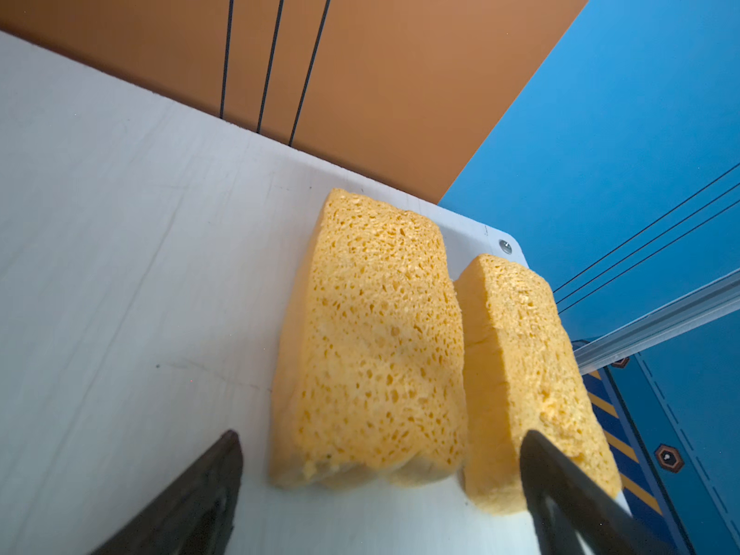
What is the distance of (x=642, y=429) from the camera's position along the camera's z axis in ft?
2.09

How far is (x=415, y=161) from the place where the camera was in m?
0.37

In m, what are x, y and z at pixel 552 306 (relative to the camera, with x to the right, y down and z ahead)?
(0.102, 0.015, 0.170)

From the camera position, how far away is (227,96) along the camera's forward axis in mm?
321

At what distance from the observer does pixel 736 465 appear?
510 mm

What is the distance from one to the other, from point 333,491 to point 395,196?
0.17m

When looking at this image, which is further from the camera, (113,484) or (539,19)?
(539,19)

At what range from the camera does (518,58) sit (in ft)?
0.95

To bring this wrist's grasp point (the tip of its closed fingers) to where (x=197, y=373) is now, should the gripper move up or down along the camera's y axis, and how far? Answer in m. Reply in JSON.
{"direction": "up", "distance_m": 0.019}

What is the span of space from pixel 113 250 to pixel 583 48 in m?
0.40

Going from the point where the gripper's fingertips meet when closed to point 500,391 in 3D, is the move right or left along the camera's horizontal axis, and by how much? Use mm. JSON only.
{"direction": "right", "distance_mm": 50}

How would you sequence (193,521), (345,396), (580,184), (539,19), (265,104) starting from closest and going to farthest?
(193,521), (345,396), (539,19), (265,104), (580,184)

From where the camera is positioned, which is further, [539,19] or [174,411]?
[539,19]

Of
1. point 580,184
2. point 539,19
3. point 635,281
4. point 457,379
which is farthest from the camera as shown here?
point 635,281

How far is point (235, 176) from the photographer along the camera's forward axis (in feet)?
0.55

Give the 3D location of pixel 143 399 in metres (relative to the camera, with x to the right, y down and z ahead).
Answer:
(-0.070, 0.035, 0.100)

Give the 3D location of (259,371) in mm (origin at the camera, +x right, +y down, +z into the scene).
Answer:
(-41, 33, 119)

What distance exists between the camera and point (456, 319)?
130 millimetres

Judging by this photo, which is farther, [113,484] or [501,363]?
[501,363]

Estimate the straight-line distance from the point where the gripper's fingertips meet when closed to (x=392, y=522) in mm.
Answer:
35

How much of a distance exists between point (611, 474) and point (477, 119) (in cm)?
32.0

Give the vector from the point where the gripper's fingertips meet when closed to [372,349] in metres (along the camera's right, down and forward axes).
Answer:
(-0.002, -0.026, 0.011)

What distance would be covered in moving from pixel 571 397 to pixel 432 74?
0.29m

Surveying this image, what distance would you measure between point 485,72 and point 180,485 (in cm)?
36.2

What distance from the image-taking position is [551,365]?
14.1 cm

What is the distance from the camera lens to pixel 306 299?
0.11 meters
